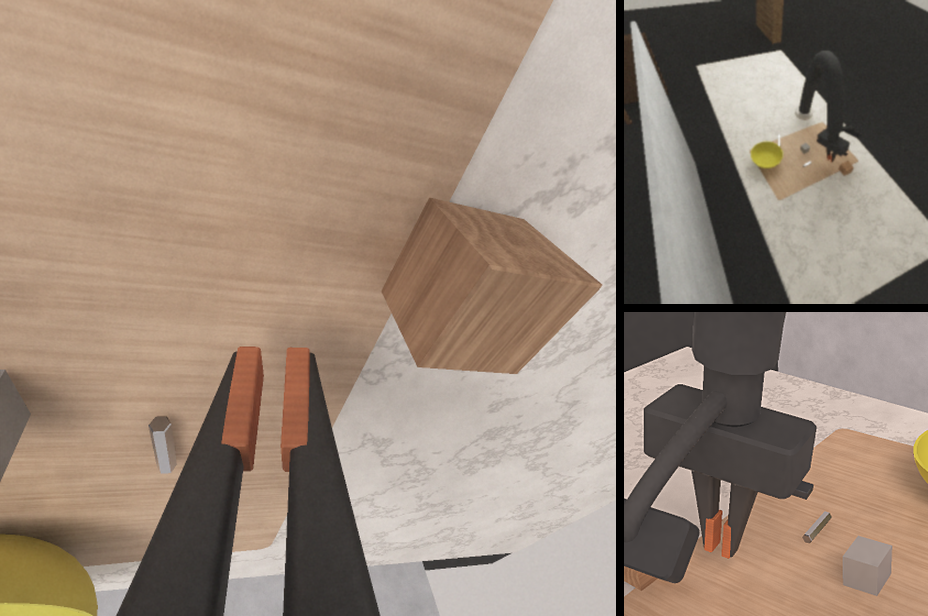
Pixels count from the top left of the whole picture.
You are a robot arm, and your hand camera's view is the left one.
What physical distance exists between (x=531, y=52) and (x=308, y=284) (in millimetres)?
88

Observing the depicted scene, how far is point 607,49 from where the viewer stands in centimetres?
9.7

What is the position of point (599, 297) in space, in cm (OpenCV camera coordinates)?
(12.9, -0.5, 16.5)

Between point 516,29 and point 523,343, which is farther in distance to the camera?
point 523,343

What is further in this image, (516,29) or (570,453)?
(570,453)

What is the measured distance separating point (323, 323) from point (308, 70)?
0.085 meters

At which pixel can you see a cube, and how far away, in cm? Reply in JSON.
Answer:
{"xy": [480, 290], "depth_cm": 9.2}

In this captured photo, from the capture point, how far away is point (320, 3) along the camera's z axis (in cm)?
8.0

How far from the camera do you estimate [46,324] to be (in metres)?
0.125

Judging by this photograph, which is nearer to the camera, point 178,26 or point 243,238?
point 178,26

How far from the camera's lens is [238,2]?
0.255 ft

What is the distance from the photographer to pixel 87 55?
8.0cm

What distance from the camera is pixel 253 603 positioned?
53.8cm

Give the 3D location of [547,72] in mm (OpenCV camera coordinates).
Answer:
(64, -62, 99)

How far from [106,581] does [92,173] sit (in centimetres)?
36.0

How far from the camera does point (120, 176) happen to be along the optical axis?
0.319ft

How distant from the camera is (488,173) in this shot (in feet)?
0.380

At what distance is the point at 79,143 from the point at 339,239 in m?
0.075
